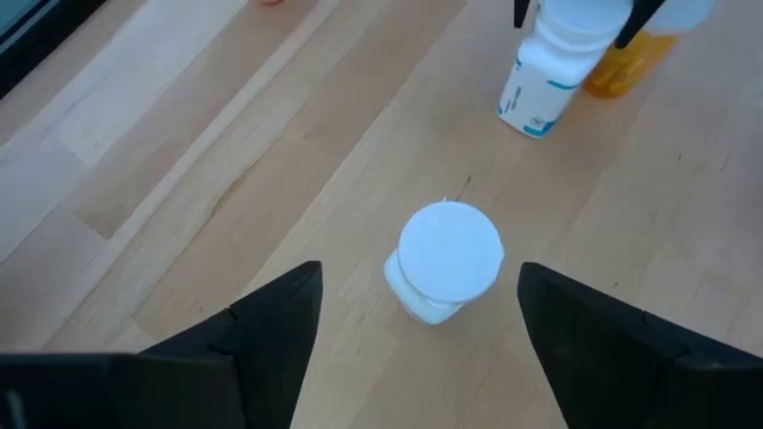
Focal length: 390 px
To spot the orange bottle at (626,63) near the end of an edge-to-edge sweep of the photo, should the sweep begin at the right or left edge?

left

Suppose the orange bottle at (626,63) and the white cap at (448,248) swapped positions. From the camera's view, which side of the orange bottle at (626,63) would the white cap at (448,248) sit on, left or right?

right

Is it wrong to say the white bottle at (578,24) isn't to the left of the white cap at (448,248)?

no

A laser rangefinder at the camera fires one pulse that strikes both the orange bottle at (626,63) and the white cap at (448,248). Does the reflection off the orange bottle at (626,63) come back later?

yes

